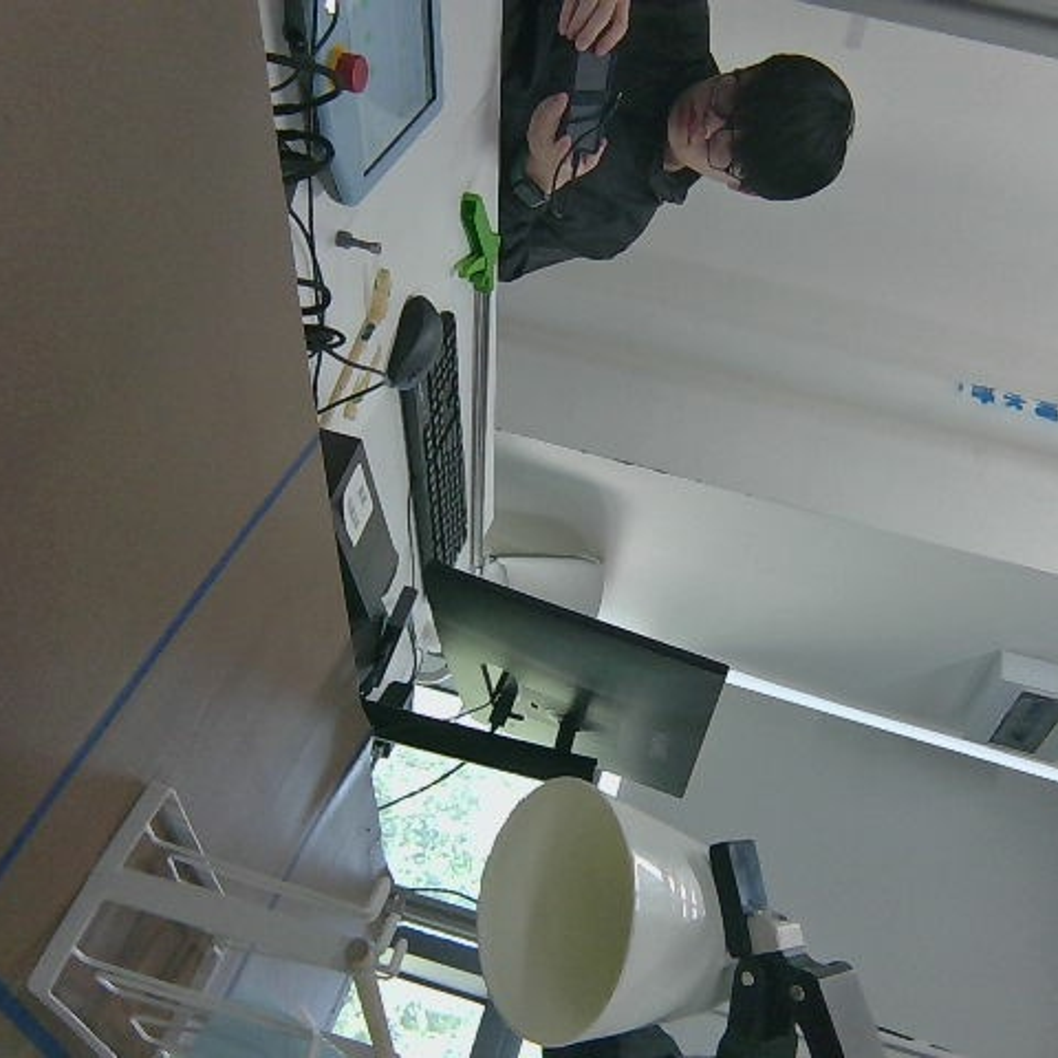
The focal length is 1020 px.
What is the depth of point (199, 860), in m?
0.664
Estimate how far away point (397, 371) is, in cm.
114.4
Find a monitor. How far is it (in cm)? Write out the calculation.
Pixel: (605, 693)
Endpoints: (440, 638), (704, 731)
Apparent span = sqrt((704 - 440)^2 + (731 - 638)^2) = 280 px
Real span: about 30.9 cm
Depth = focal length * real span / apparent span = 1020 * 30.9 / 280 = 112.6 cm
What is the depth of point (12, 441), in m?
0.452
